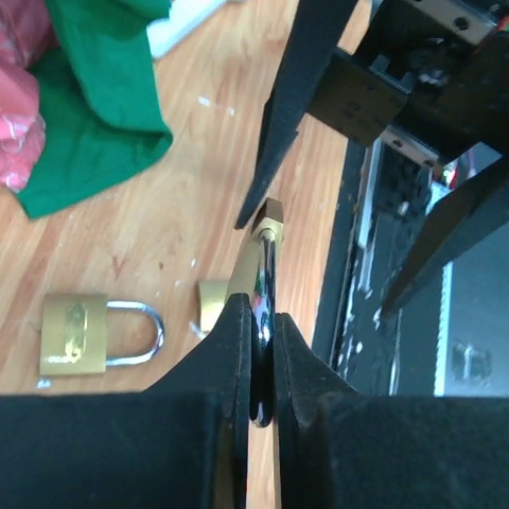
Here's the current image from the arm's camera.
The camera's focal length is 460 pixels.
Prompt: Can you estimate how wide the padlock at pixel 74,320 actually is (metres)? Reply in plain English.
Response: For the padlock at pixel 74,320, the width is 0.064 m.

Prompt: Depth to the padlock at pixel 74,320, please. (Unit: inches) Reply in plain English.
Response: The depth of the padlock at pixel 74,320 is 14.8 in.

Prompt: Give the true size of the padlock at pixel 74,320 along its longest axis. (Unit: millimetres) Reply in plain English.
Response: Measured along its longest side, the padlock at pixel 74,320 is about 98 mm.

